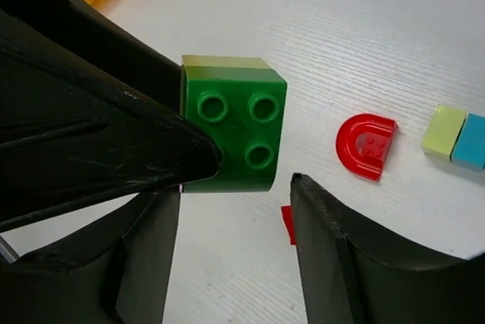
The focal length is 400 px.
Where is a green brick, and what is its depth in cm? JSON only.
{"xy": [235, 103], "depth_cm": 12.4}
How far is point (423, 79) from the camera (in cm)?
30.7
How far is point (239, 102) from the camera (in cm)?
12.4
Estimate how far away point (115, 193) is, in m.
0.121
